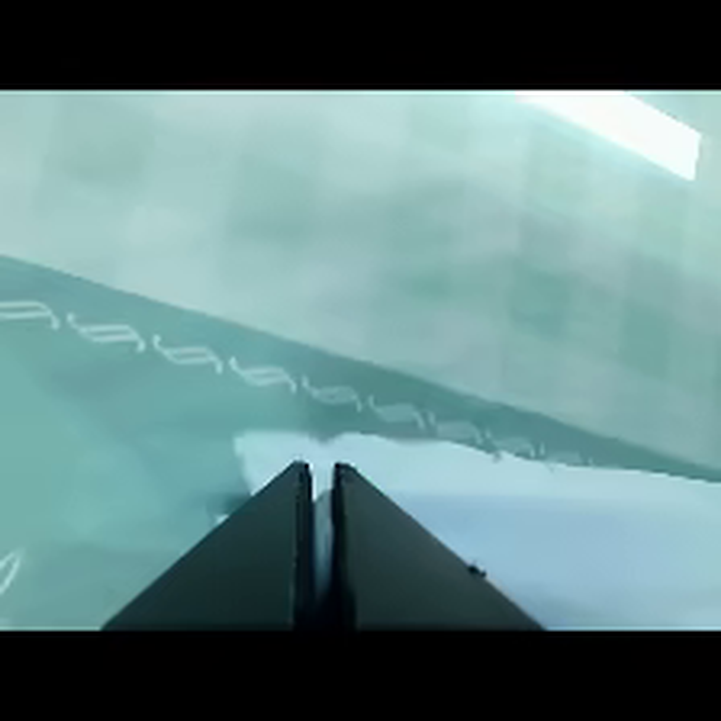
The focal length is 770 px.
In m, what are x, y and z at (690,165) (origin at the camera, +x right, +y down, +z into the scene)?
(0.215, -0.126, 0.468)

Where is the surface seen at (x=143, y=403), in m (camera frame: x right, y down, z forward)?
(-0.077, 0.012, 0.311)

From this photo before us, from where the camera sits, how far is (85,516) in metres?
0.30

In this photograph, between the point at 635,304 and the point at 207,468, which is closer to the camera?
the point at 207,468

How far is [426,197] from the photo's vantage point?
1.258 ft

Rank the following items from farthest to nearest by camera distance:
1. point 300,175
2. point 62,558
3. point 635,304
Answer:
point 635,304 → point 300,175 → point 62,558

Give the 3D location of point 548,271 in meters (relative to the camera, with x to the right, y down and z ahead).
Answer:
(0.113, -0.054, 0.411)

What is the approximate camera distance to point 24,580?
0.28 metres

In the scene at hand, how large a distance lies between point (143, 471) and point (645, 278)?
302 millimetres

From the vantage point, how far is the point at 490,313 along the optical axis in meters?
0.39

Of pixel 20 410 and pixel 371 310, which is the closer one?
pixel 20 410

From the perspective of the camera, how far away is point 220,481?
1.050ft

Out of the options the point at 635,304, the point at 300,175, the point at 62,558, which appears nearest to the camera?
the point at 62,558

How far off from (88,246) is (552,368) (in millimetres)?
238

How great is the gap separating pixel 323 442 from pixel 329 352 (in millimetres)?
41

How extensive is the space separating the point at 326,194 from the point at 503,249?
3.99 inches

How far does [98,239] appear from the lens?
31.2 cm

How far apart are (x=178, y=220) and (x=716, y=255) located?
0.33 m

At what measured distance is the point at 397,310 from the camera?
36.8 centimetres

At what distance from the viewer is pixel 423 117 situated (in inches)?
15.30

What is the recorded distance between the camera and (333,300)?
353 millimetres

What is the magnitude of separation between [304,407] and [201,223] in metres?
0.09
